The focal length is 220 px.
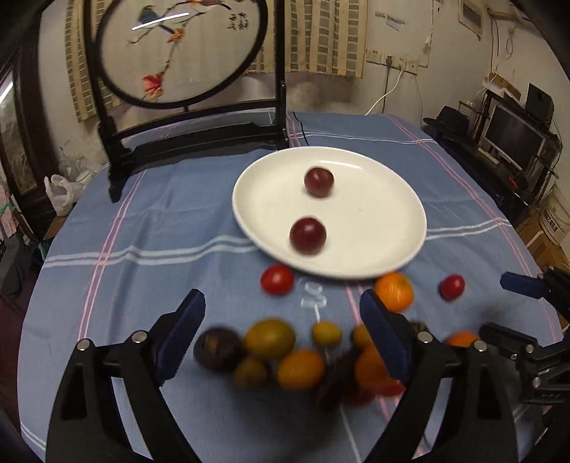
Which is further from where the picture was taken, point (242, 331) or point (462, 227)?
point (462, 227)

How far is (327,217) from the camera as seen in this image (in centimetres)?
28.1

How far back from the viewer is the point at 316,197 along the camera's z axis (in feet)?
1.008

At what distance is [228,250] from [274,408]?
0.565ft

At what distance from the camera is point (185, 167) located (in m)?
0.373

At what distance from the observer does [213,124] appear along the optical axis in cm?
50.9

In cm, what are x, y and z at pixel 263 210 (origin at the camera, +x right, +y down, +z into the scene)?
(-2.4, -3.1, 28.4)

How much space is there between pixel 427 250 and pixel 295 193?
0.671ft

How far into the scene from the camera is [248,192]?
289mm

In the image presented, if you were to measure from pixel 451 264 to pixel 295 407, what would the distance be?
25.7 cm

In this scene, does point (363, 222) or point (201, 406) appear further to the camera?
point (363, 222)

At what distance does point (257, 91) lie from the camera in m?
0.884

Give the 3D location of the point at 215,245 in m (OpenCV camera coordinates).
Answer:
(-0.075, 0.013, 0.243)

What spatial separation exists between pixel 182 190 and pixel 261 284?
8.85 inches

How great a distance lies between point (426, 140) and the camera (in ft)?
1.539

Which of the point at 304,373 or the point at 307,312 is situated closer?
the point at 304,373

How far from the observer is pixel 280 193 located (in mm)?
313

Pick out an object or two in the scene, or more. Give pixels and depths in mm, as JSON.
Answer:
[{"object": "worktop", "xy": [160, 221], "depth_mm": 281}, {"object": "white plate", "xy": [374, 249], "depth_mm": 245}]
